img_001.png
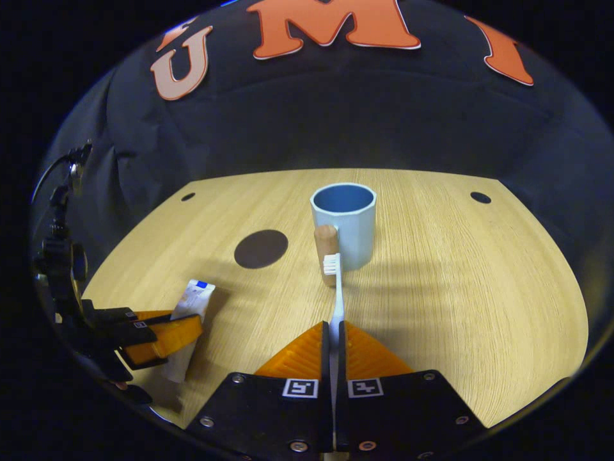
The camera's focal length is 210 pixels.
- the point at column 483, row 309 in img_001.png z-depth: 16.7 centimetres
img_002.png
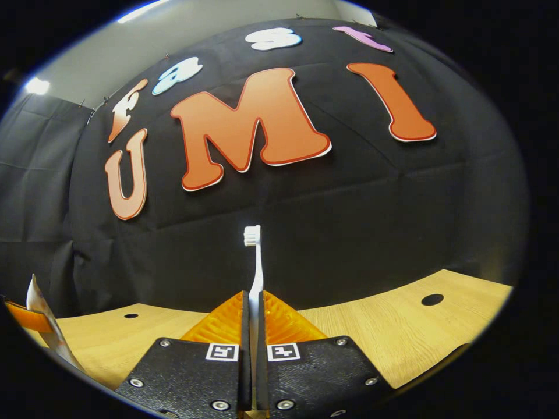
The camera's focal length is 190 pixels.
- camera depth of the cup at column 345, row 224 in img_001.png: 21.9 centimetres
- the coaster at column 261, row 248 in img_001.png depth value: 34.6 centimetres
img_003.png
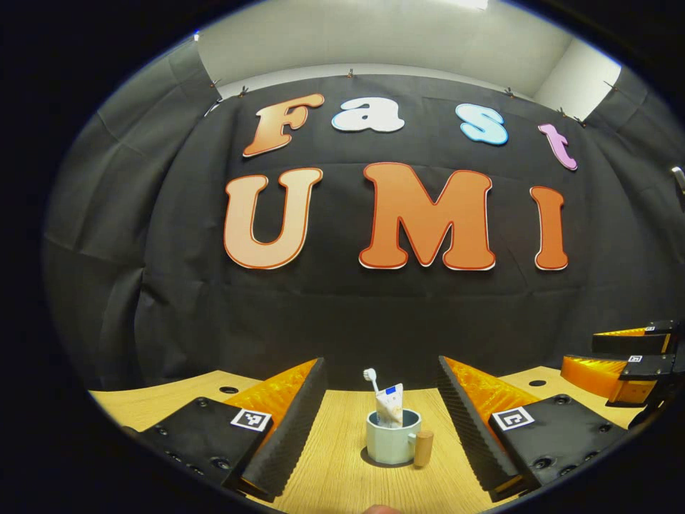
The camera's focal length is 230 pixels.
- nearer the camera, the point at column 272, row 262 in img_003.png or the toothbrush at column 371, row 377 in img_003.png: the toothbrush at column 371, row 377 in img_003.png
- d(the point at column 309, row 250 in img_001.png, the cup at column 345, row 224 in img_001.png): 11.8 centimetres
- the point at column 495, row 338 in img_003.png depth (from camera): 50.7 centimetres
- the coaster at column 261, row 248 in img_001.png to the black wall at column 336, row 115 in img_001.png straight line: 39.3 centimetres
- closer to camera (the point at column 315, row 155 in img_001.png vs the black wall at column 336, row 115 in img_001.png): the black wall at column 336, row 115 in img_001.png
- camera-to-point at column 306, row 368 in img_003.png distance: 12.4 centimetres
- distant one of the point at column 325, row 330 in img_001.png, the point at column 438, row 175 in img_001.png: the point at column 438, row 175 in img_001.png
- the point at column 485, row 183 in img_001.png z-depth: 40.5 centimetres
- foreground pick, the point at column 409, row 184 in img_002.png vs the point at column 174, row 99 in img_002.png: the point at column 409, row 184 in img_002.png
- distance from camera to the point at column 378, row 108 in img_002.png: 34.8 centimetres
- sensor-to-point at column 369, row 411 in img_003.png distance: 42.8 centimetres
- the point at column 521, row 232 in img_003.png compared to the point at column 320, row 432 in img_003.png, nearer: the point at column 320, row 432 in img_003.png
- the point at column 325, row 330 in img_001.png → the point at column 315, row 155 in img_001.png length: 53.1 centimetres
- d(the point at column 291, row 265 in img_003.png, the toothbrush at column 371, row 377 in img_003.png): 37.9 centimetres
